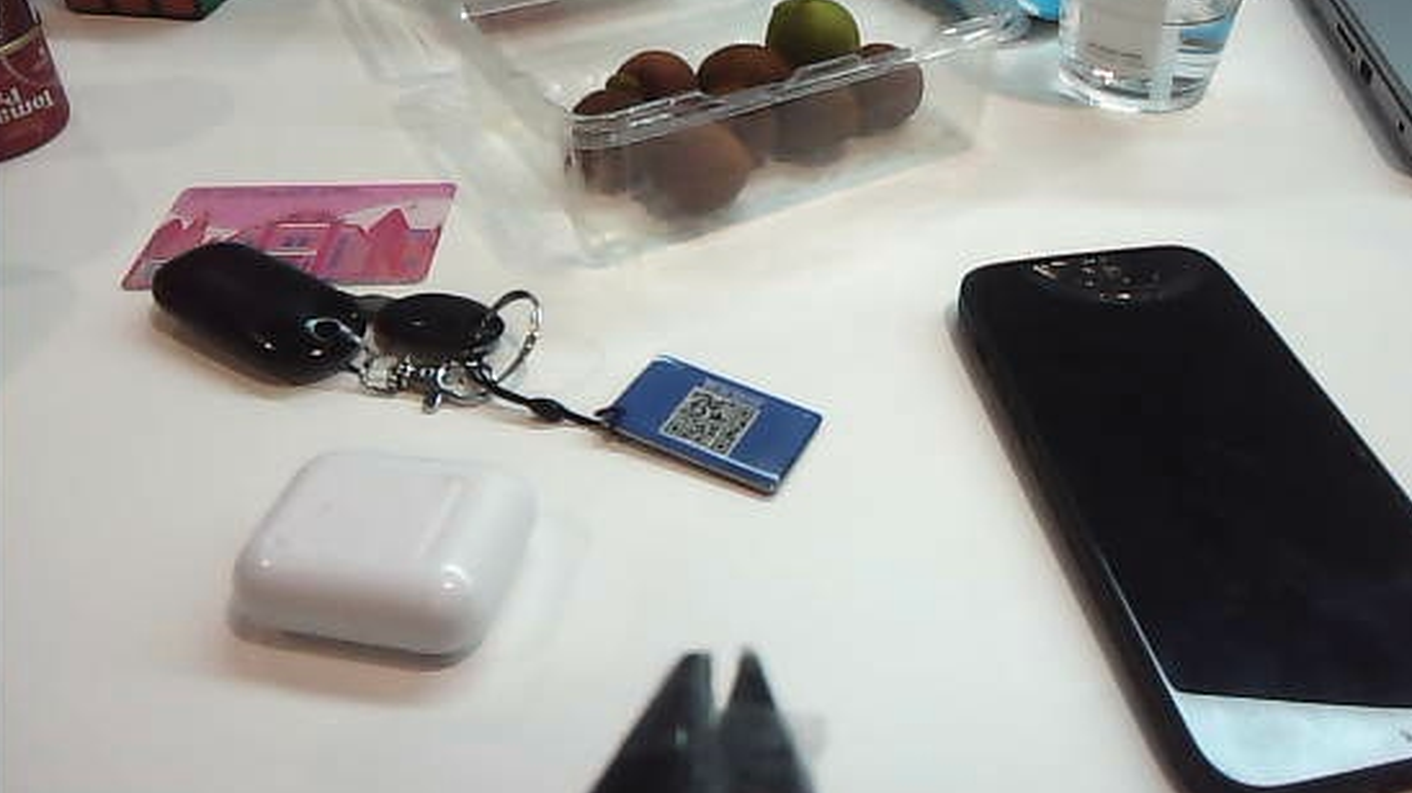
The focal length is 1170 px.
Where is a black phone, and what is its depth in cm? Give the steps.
Position in the image: (1250, 526)
Endpoints: (1001, 263), (1409, 791)
Span in pixels = √((1409 - 1001)² + (791 - 263)²) = 667 px
Real span ≈ 16.3 cm
Depth = focal length × real span / span in pixels = 1170 × 16.3 / 667 = 28.6 cm
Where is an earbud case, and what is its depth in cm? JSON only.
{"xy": [387, 549], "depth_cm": 24.0}
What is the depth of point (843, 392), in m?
0.311
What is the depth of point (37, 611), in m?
0.247
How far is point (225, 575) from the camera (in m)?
0.257
